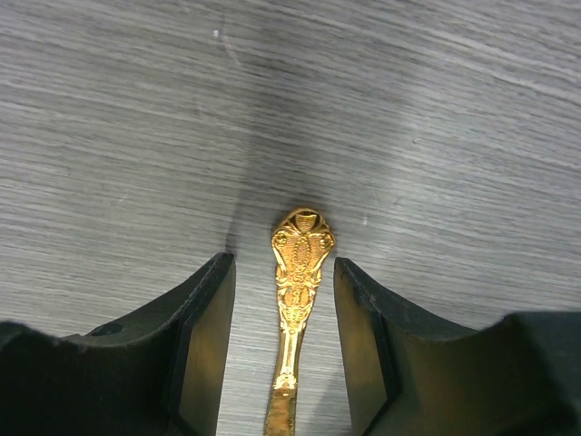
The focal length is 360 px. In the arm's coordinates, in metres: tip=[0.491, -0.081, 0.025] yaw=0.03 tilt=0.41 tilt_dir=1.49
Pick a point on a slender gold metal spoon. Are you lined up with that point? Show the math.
Slender gold metal spoon: at (303, 241)
Going straight down, the gripper lands at: (283, 262)
Gap right in the image ≈ 0.008 m
Gap up in the image ≈ 0.010 m
Image right, in the arm's axes = (cos(yaw), sin(yaw)) = (cos(0.03), sin(0.03)) = (1.000, 0.030)
Image up, in the arm's axes = (-sin(yaw), cos(yaw)) = (-0.030, 1.000)
Move = gap right * image right + gap up * image up = 0.008 * (1.000, 0.030) + 0.010 * (-0.030, 1.000) = (0.008, 0.010) m
New position = tip + move = (0.491, -0.081) + (0.008, 0.010) = (0.499, -0.071) m
Distance to move = sqrt(0.008^2 + 0.010^2) = 0.013 m
Lined up (within 0.02 m)? 0.013 < 0.02, so yes
